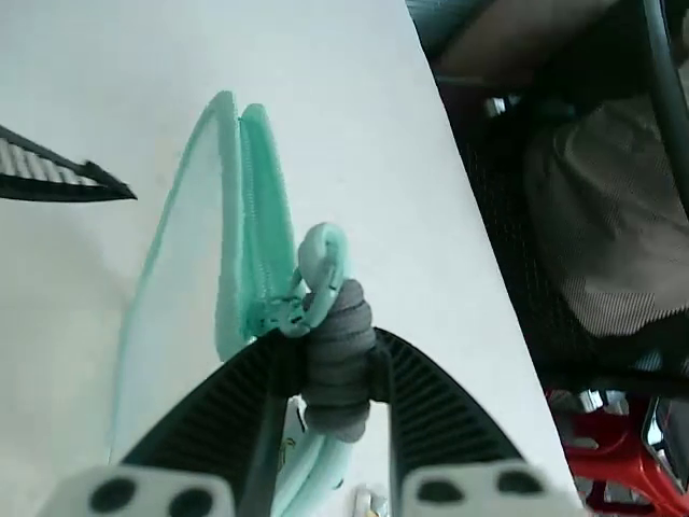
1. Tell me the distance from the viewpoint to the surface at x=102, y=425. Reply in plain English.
Close to 0.308 m.
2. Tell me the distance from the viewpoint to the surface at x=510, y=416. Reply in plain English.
Close to 0.524 m.
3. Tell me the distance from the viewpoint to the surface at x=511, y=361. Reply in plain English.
Close to 0.547 m.
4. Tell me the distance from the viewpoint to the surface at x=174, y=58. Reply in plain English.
Close to 0.391 m.
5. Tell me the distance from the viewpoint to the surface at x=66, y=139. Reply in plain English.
Close to 0.329 m.
